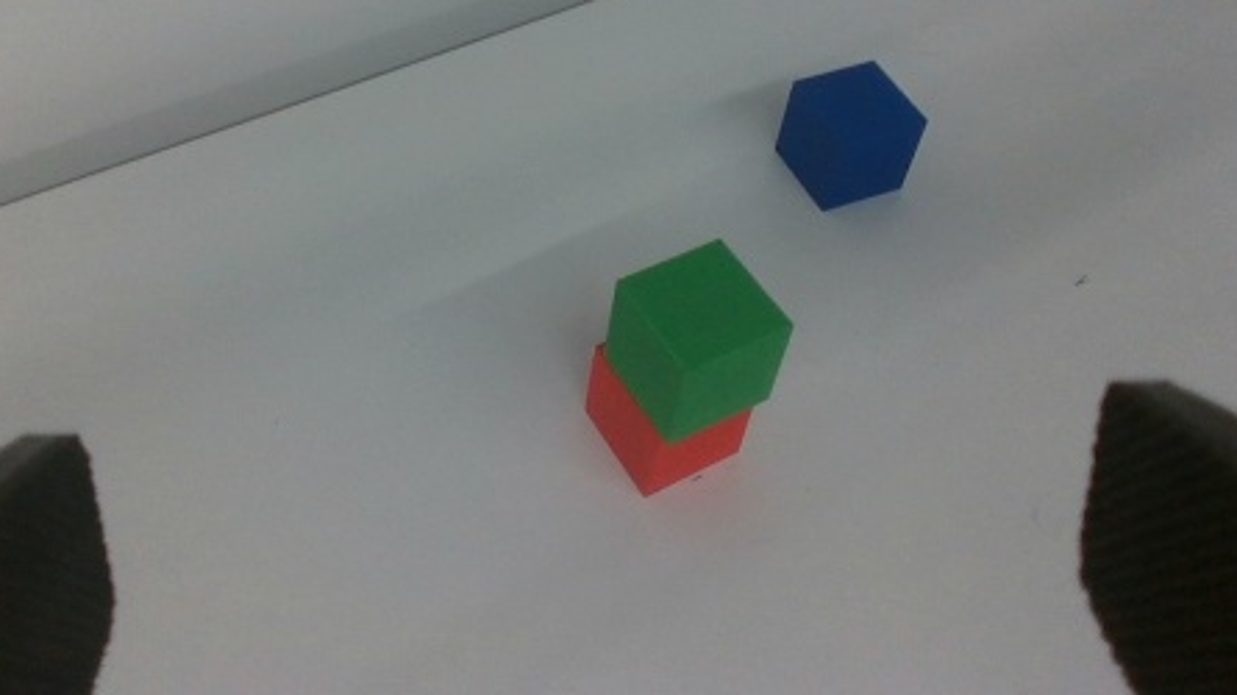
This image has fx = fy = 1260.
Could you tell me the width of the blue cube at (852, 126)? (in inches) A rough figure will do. 3 in
